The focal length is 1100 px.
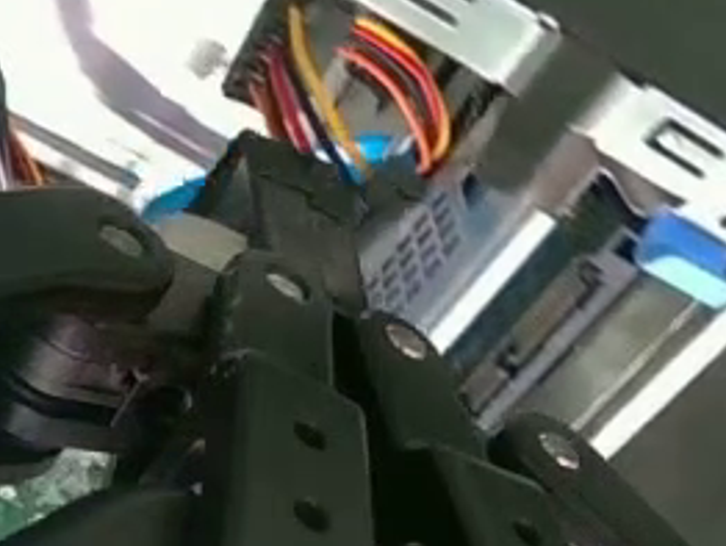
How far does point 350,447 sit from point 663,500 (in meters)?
0.22

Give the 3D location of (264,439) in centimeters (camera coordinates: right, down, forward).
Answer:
(-0.8, 1.3, 8.7)

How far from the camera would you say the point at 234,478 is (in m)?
0.08

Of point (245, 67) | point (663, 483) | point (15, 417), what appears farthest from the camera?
point (663, 483)

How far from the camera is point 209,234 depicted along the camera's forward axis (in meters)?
0.14

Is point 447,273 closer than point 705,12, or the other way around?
point 705,12

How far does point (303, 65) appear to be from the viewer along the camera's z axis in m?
0.18

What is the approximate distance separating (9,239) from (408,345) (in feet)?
0.17

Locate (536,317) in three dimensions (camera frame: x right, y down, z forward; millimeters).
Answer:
(31, 8, 211)

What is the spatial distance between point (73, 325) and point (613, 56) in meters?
0.09

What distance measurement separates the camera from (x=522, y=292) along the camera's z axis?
212 millimetres

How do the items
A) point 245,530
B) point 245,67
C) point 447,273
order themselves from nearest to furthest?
point 245,530 → point 245,67 → point 447,273

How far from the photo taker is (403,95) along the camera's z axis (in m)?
0.24

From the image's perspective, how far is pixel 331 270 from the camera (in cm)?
14.4

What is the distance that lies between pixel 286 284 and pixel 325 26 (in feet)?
0.24

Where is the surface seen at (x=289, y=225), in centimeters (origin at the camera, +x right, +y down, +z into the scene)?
(-1.0, -0.6, 14.9)

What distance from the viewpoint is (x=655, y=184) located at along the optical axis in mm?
193

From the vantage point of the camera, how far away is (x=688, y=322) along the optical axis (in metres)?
0.21

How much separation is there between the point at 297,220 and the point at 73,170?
0.22m

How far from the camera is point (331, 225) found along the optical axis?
0.15 metres

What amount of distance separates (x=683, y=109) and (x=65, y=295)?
0.342 ft
